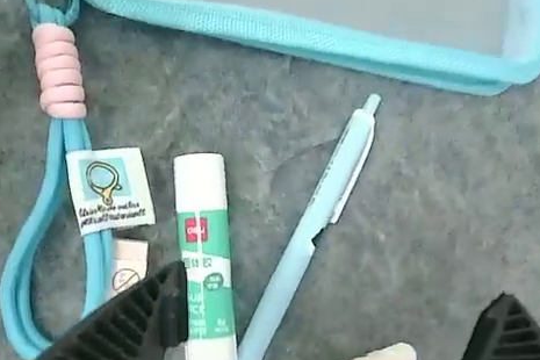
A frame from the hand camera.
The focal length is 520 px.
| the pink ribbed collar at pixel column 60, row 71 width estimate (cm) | 1.6 |
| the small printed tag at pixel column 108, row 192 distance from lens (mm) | 189 |
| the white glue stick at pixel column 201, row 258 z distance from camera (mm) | 194 |
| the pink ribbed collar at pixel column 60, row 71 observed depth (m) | 0.188 |
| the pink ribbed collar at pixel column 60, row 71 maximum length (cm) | 3.5 |
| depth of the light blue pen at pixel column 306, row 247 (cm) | 21.4 |
